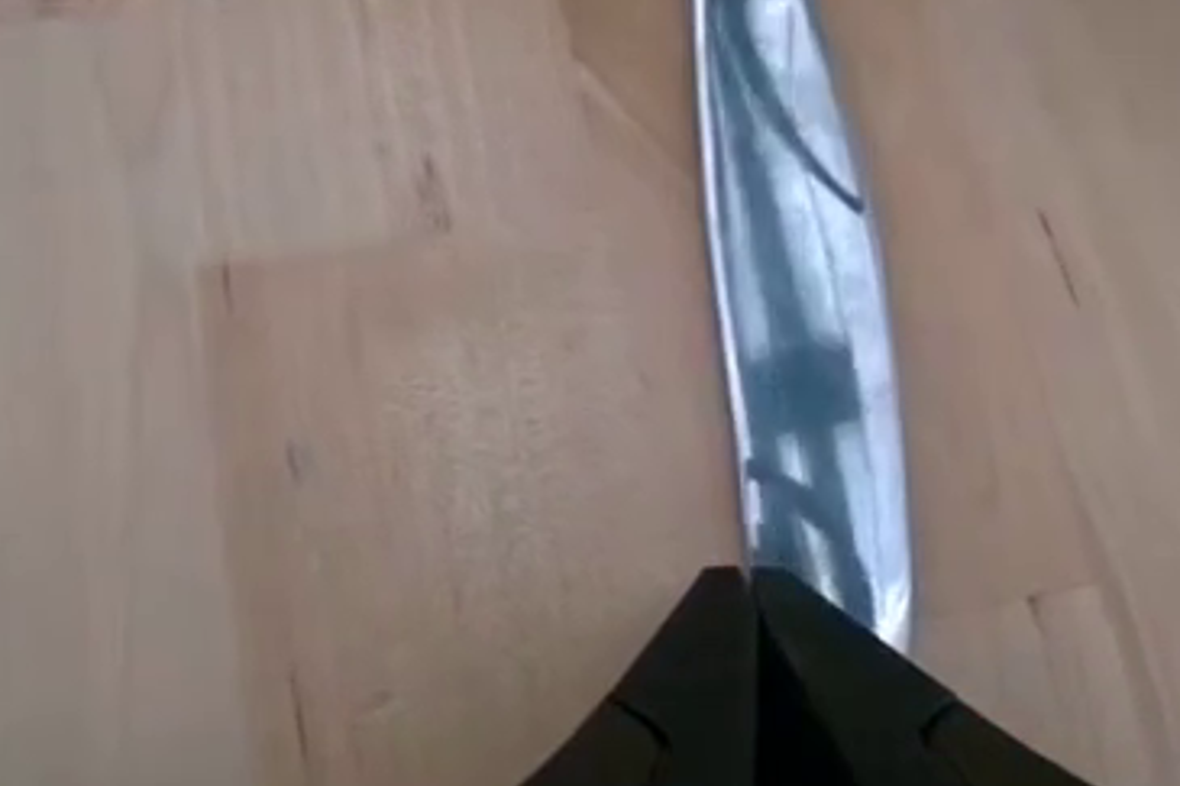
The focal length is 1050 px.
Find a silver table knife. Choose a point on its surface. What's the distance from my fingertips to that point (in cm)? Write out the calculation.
Where the fingertips would meet: pixel (752, 626), depth ≈ 11.0 cm
Silver table knife: pixel (787, 205), depth ≈ 12.0 cm
Forward = object depth - fingertip depth = 12.0 - 11.0 = 1.0 cm
Right of the fingertips ≈ 0.5 cm
Down from the fingertips ≈ -4.6 cm
Distance = √(forward² + right² + down²) = √(1.0² + 0.5² + (-4.6)²) = 4.7 cm
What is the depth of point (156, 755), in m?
0.10
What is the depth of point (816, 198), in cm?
12.0
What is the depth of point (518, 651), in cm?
10.8
